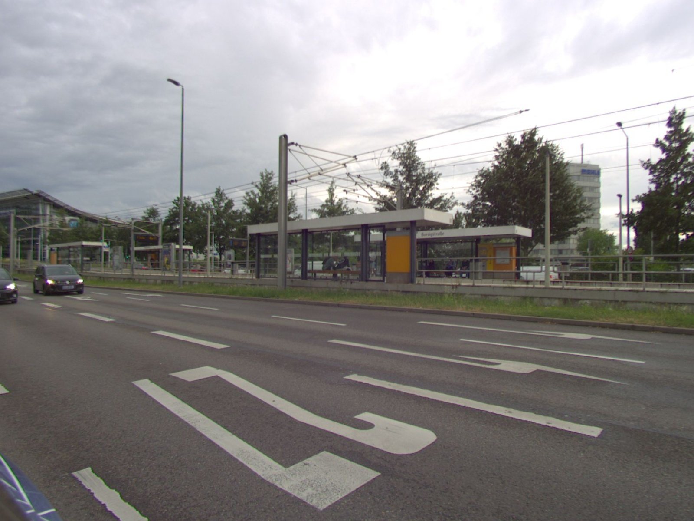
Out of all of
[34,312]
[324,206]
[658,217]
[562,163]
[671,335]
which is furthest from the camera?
[324,206]

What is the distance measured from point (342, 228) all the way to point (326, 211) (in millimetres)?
34783

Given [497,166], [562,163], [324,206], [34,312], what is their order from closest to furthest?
1. [34,312]
2. [562,163]
3. [497,166]
4. [324,206]

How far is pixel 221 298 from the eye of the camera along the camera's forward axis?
64.7 feet

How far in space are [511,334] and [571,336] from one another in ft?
3.64

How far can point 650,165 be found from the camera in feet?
102

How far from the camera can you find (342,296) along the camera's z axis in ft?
53.6

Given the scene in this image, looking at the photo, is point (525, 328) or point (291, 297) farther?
point (291, 297)

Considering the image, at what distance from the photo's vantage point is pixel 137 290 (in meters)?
26.2

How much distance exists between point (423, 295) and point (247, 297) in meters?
7.78

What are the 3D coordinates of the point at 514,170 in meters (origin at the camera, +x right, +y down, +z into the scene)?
(13.66, -7.11, 35.00)

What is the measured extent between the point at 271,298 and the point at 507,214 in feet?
89.8

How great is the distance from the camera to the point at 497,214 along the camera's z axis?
116 feet

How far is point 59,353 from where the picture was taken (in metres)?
7.57

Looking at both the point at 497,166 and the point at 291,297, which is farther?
the point at 497,166

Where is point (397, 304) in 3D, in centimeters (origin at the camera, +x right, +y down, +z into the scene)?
(160, 136, 1376)

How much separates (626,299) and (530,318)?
117 inches

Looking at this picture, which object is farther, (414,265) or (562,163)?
(562,163)

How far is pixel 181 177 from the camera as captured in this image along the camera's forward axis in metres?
24.4

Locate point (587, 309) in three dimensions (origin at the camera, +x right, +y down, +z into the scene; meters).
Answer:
(6.24, 1.23, 11.11)

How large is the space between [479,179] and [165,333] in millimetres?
32044

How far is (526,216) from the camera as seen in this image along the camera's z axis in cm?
3439

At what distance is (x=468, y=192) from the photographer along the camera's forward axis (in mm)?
37363
